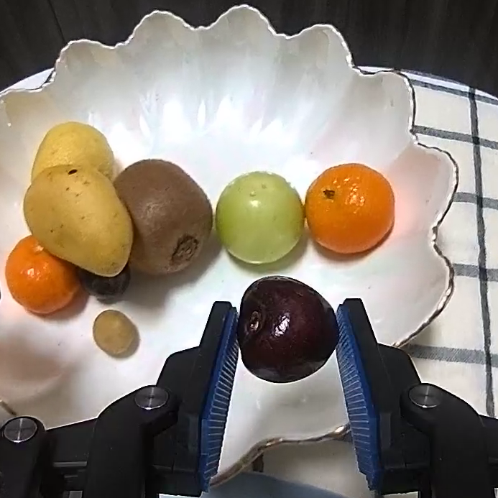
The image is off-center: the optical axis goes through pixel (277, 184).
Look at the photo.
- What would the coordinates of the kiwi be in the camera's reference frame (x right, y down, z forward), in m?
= [-0.061, 0.010, 0.215]
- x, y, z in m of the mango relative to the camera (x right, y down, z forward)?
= [-0.093, 0.009, 0.183]
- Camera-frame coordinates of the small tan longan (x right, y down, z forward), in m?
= [-0.088, 0.070, 0.209]
